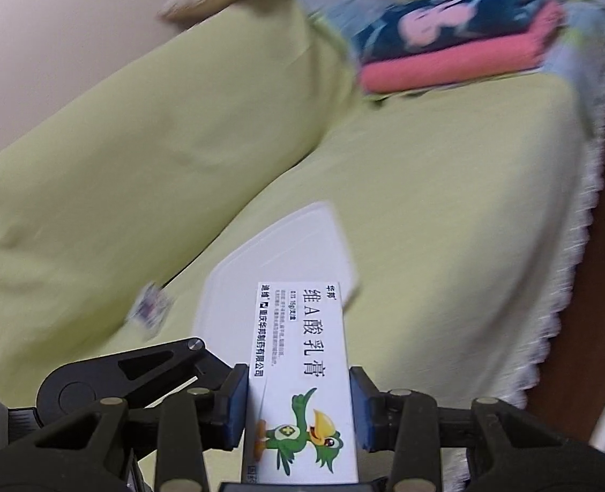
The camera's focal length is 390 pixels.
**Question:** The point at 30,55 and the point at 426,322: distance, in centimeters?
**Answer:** That's roughly 121.6 cm.

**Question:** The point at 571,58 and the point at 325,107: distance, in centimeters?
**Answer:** That's roughly 66.7 cm.

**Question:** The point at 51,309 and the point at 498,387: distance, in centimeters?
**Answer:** That's roughly 78.9 cm.

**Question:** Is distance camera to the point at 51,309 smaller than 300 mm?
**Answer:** no

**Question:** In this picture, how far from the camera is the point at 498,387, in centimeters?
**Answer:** Approximately 46.8 cm.

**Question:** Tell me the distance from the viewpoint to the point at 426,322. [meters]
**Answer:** About 0.369 m.

